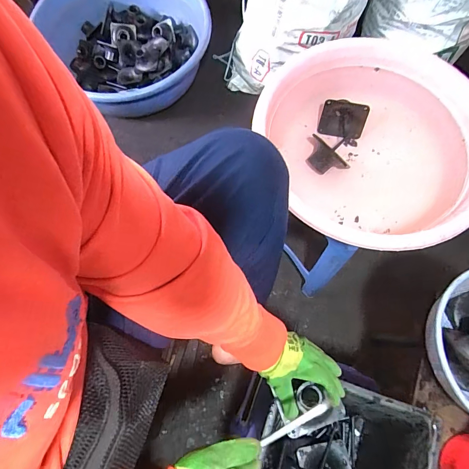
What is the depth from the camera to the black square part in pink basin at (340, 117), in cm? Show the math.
Opposite edges: (320, 113), (365, 124)
Physical size across the view: about 9.5 cm
Size in pixels = sqrt((365 - 320)^2 + (124 - 113)^2) = 46 px
Focal length: about 330 px
Depth = focal length * physical size / size in pixels = 330 * 9.5 / 46 = 68.2 cm
